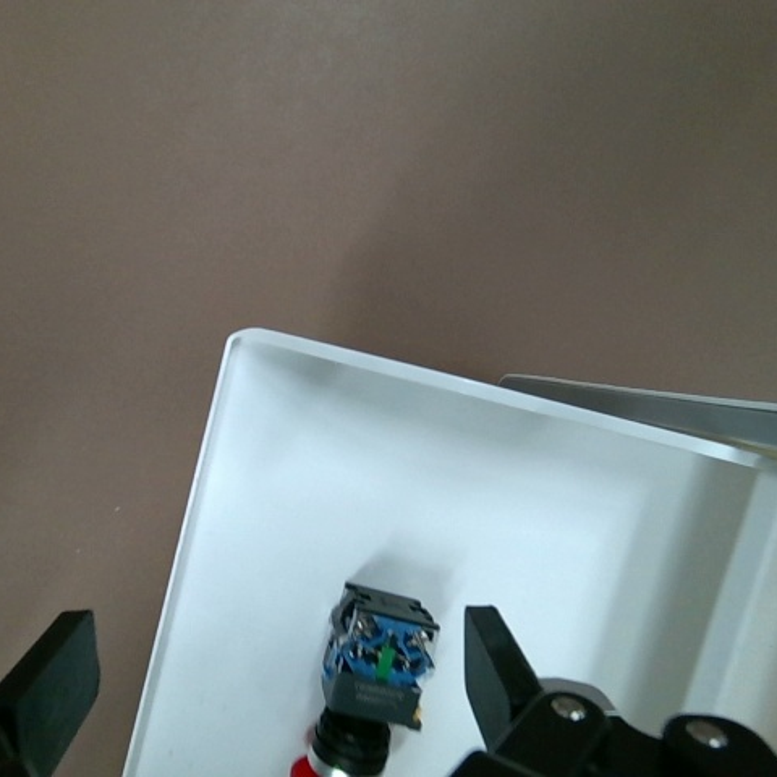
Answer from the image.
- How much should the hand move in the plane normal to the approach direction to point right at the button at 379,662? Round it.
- You'd move 3 cm to the right and 4 cm down.
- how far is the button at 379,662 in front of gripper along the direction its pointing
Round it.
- 5 cm or so.
